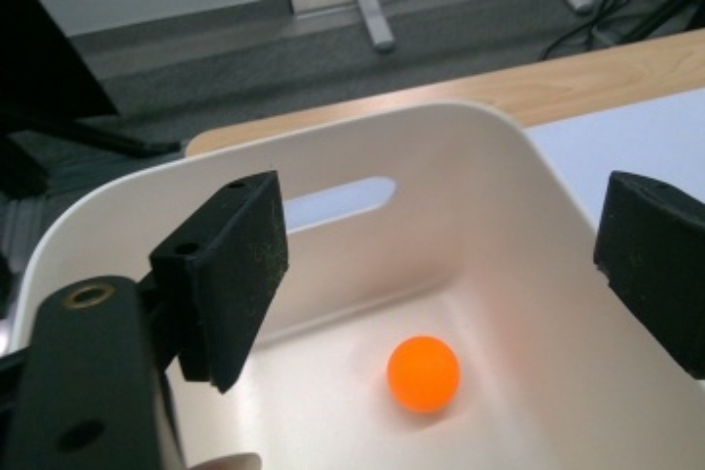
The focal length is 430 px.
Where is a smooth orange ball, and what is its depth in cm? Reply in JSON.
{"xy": [422, 367], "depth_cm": 24.0}
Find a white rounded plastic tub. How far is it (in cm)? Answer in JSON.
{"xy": [447, 255], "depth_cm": 26.6}
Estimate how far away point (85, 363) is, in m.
0.055
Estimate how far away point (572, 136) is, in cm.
36.8
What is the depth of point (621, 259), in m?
0.097
